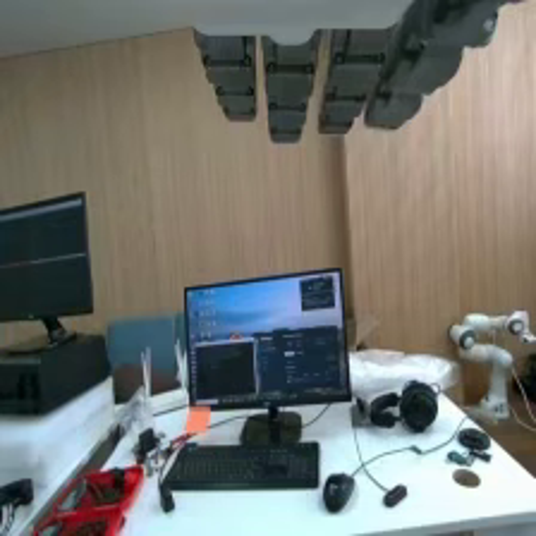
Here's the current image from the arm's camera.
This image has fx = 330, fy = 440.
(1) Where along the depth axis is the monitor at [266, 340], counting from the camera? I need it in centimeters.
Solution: approx. 109.1 cm
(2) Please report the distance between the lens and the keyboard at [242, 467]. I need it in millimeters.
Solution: approx. 932 mm
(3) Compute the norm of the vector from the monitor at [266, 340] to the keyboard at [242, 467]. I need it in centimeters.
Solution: approx. 30.1 cm
